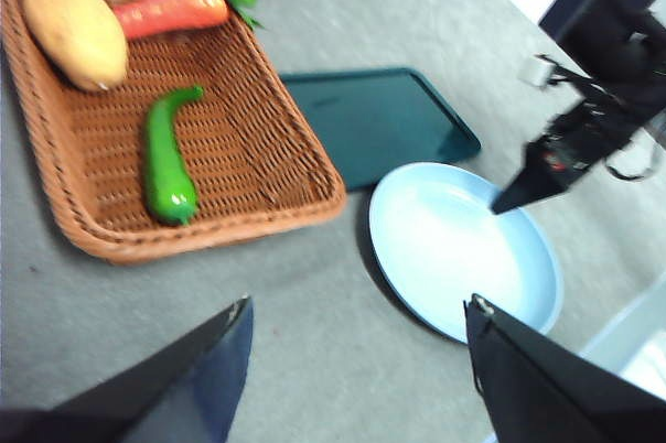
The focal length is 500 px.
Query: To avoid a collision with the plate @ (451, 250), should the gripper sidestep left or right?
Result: Left
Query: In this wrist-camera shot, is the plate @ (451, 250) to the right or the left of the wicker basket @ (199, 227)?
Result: Right
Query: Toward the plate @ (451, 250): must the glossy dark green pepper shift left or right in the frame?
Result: Right
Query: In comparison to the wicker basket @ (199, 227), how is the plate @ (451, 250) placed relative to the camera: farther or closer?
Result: Farther
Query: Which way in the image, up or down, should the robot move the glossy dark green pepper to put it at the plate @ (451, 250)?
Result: Down
